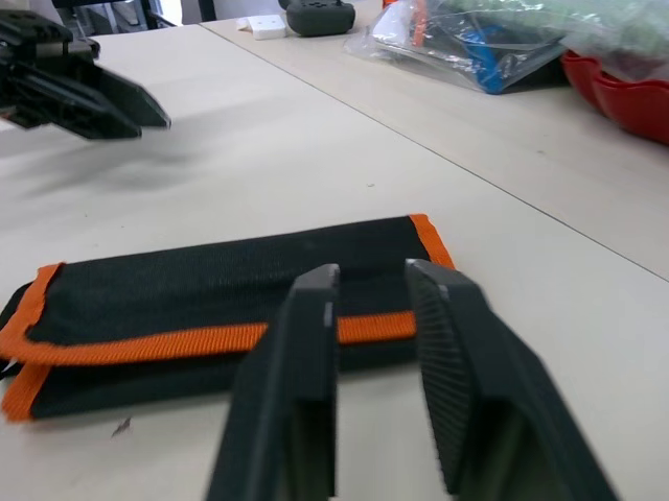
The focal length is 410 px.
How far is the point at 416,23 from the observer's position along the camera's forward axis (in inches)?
17.32

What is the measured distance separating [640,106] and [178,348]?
32.1cm

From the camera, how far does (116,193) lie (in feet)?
0.868

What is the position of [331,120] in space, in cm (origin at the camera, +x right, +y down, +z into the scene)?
(-0.3, -11.0, 35.4)

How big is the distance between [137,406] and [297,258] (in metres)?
0.085

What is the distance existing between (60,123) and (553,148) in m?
0.331

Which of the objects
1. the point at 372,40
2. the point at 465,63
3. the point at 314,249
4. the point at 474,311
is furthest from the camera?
the point at 372,40

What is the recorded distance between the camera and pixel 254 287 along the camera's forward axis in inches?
6.81

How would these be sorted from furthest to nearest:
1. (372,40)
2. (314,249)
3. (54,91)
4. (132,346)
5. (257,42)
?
(257,42), (372,40), (54,91), (314,249), (132,346)

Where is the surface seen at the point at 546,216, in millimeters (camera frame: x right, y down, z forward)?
(122, -18, 237)

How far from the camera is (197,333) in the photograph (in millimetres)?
153

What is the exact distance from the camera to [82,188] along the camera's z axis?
269mm

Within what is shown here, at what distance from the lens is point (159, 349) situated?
0.146 m

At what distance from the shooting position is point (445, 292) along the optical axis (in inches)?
2.95

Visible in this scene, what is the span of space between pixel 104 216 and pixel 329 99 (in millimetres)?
233

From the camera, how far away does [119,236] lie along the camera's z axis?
0.754ft

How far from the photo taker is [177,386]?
0.144m

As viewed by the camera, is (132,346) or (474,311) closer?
(474,311)

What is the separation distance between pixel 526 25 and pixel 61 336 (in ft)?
1.344

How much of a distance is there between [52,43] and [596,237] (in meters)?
0.329

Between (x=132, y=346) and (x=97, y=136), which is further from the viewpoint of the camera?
(x=97, y=136)

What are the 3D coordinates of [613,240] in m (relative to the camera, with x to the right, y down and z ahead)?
(0.148, -0.004, 0.217)

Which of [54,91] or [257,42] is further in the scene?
[257,42]
